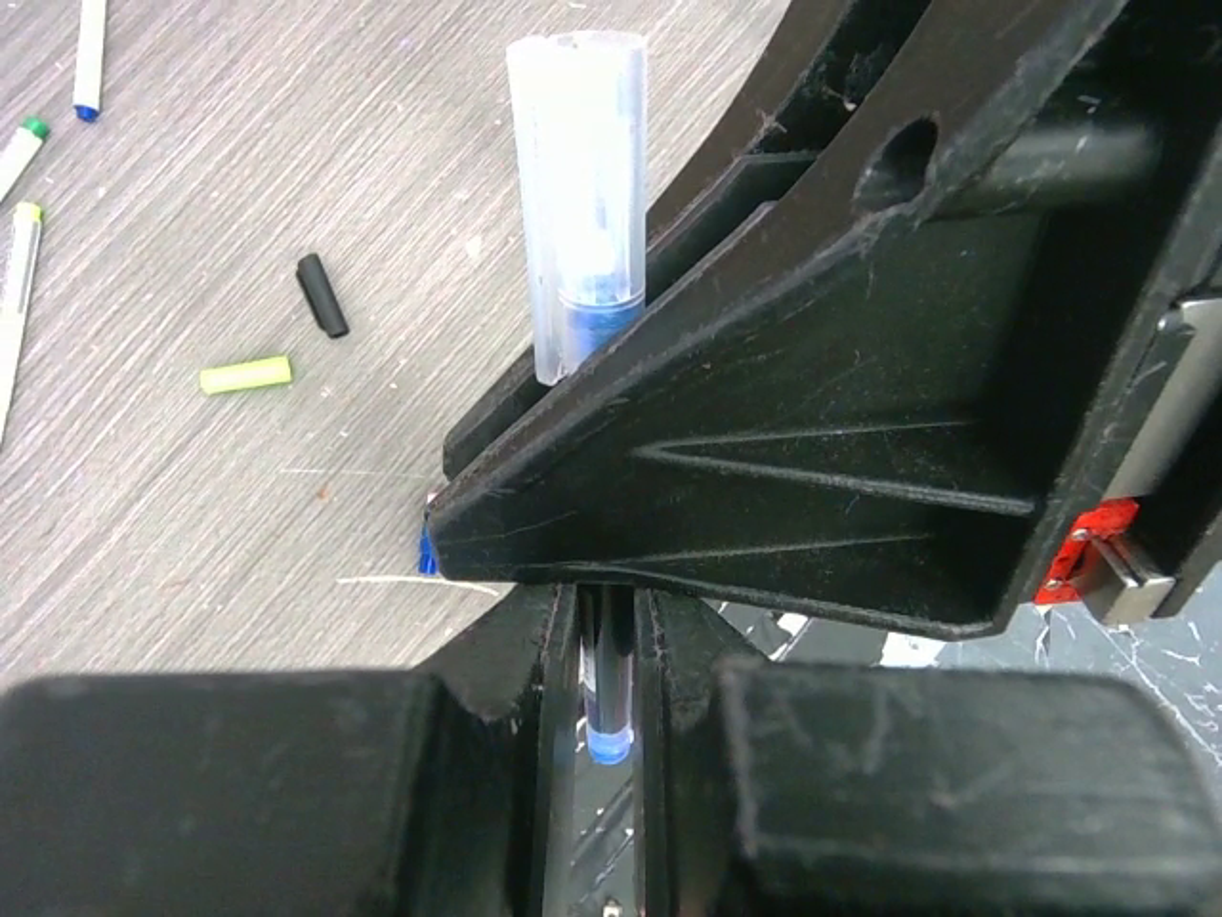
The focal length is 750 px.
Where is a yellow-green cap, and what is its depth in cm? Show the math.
Location: (249, 373)
Edge pixels: (199, 383), (291, 368)
Size in pixels = sqrt((291 - 199)^2 + (383 - 368)^2) = 93 px
Real size: about 4.5 cm
Depth = focal length * real size / size in pixels = 750 * 4.5 / 93 = 36.3 cm
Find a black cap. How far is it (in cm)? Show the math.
Location: (321, 297)
Edge pixels: (304, 257), (337, 336)
Size in pixels = sqrt((337 - 304)^2 + (336 - 257)^2) = 86 px
Real size: about 4.2 cm
Depth = focal length * real size / size in pixels = 750 * 4.2 / 86 = 36.6 cm
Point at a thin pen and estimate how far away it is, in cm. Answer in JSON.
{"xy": [610, 698], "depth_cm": 14.0}
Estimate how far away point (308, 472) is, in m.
0.37
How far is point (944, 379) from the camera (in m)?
0.09
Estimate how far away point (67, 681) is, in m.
0.04
